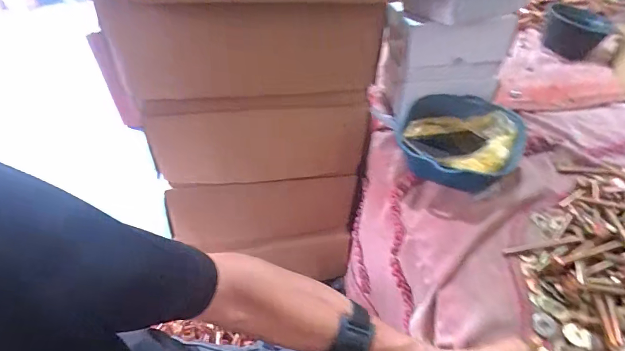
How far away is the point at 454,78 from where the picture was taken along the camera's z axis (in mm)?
639

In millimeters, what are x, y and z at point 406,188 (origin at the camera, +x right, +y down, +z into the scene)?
(155, 21, 598)

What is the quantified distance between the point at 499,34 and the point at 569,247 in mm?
344

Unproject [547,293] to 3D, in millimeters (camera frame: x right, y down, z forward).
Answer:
(301, 152, 463)

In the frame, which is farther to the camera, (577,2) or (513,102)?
(577,2)

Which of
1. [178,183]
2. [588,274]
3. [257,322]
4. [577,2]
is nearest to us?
[257,322]

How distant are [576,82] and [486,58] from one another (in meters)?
0.365

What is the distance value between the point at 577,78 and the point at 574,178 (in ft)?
1.188

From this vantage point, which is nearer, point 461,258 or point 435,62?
point 461,258

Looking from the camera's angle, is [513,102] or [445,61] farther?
[513,102]

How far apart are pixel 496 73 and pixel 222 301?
0.591 meters

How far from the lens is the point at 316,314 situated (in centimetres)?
35.4

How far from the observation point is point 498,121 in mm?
625

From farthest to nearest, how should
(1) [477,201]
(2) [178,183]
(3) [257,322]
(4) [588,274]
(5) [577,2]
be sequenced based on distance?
(5) [577,2]
(2) [178,183]
(1) [477,201]
(4) [588,274]
(3) [257,322]

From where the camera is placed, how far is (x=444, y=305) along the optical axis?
0.464 m

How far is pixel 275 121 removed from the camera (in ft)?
2.103

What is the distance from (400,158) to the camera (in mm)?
661

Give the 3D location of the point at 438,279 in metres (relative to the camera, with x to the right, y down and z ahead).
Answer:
(0.171, 0.140, 0.489)

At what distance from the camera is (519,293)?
0.463 metres

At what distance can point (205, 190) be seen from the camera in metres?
0.714

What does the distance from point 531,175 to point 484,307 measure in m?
0.240

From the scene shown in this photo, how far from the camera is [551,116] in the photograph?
0.724 m
